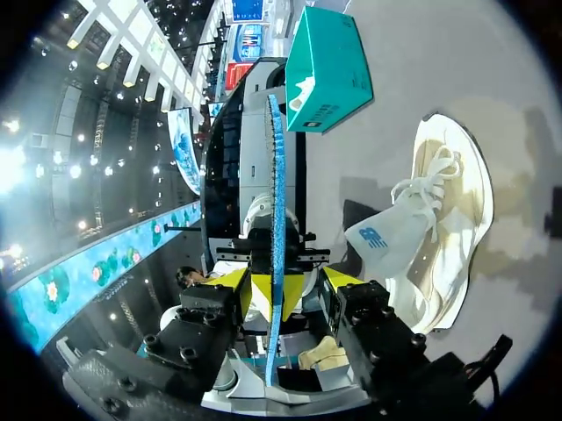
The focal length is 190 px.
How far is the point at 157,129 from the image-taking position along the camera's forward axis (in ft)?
16.75

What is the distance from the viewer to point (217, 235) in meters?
2.67

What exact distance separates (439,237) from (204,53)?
30.836 ft

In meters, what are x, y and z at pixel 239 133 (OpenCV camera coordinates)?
(-0.658, -0.981, 2.506)

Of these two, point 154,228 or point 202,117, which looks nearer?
point 154,228

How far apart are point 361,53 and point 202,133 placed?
675.5 cm

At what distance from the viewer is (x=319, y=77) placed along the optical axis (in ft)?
1.00

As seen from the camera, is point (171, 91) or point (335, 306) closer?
point (335, 306)

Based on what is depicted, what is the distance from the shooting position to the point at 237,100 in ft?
7.87

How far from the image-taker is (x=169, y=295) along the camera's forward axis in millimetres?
5353

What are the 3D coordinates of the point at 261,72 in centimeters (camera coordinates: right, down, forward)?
(-37.2, -202.6, 239.0)

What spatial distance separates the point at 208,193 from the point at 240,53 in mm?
6334

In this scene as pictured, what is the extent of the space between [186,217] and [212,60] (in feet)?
22.24

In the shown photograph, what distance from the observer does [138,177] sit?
456.4 cm

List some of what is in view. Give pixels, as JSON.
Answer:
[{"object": "insole", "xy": [277, 193]}]

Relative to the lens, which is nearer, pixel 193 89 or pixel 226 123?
pixel 226 123

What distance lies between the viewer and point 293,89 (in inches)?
24.77

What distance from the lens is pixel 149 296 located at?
4427 millimetres
